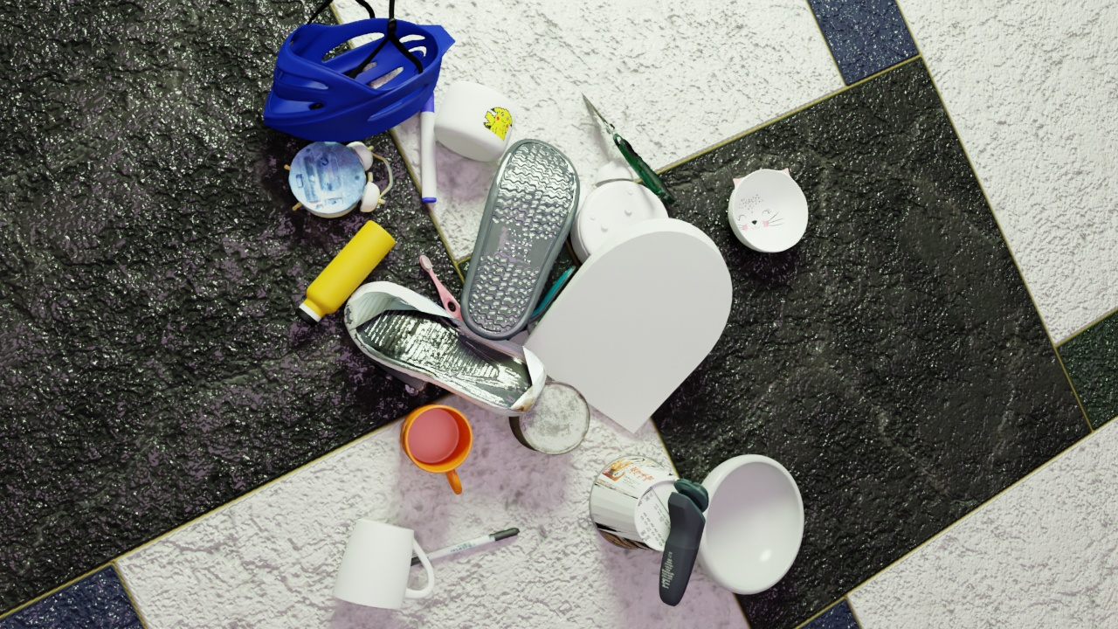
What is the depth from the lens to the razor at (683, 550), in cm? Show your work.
Edge pixels: (691, 481), (671, 605)
True size parallel to the image plane ~ 14.4 cm
Size in pixels = sqrt((691 - 671)**2 + (605 - 481)**2) = 126 px
Focal length ~ 800 px
Depth = focal length * true size / size in pixels = 800 * 14.4 / 126 = 91.4 cm
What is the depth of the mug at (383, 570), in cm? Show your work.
Edge pixels: (342, 556), (435, 579)
True size parallel to the image plane ~ 11.2 cm
Size in pixels = sqrt((435 - 342)**2 + (579 - 556)**2) = 96 px
Depth = focal length * true size / size in pixels = 800 * 11.2 / 96 = 93.3 cm
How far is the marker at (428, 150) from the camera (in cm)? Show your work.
Edge pixels: (427, 99), (430, 204)
True size parallel to the image plane ~ 13.4 cm
Size in pixels = sqrt((430 - 427)**2 + (204 - 99)**2) = 105 px
Depth = focal length * true size / size in pixels = 800 * 13.4 / 105 = 102.1 cm
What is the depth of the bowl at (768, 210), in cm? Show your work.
Edge pixels: (769, 169), (769, 253)
True size parallel to the image plane ~ 11.7 cm
Size in pixels = 253 - 169 = 84 px
Depth = focal length * true size / size in pixels = 800 * 11.7 / 84 = 111.4 cm
